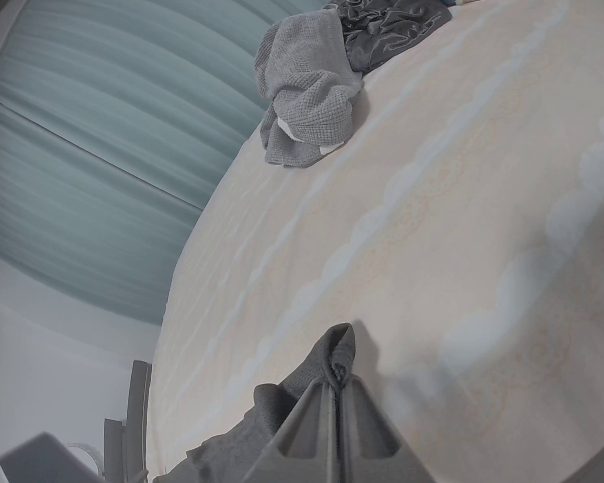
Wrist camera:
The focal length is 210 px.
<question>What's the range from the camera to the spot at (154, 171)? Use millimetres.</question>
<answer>1243 mm</answer>
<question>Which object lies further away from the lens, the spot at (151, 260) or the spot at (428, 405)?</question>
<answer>the spot at (151, 260)</answer>
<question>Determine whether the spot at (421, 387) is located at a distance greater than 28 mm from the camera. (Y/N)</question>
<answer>Y</answer>
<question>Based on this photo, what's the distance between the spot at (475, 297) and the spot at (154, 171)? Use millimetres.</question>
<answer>1646 mm</answer>
